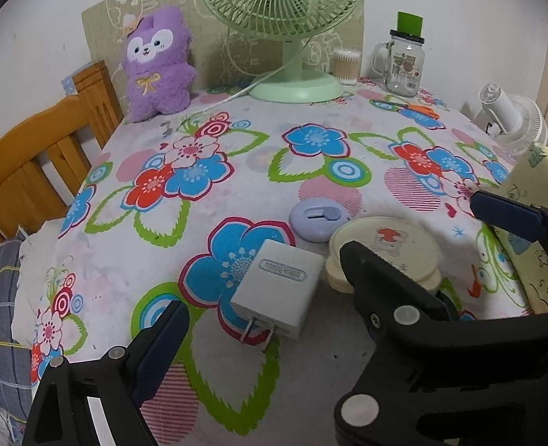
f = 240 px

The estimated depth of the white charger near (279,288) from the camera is 12.2 cm.
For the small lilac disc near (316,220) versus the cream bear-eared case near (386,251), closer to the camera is the cream bear-eared case.
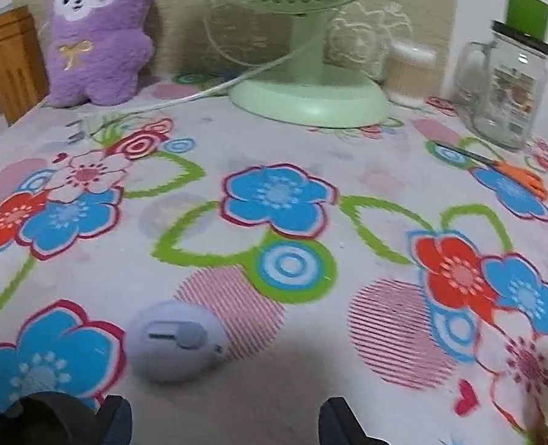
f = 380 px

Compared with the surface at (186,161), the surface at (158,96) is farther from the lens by 12.0 cm.
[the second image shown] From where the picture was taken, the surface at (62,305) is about 16.7 cm away.
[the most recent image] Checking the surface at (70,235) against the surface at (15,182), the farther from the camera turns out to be the surface at (15,182).
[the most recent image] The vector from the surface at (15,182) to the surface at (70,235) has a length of 11.3 cm.
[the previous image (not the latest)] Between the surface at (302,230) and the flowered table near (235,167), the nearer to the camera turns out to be the surface at (302,230).
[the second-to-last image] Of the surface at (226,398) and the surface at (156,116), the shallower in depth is the surface at (226,398).
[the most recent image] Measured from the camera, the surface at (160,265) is 19.2 cm away.
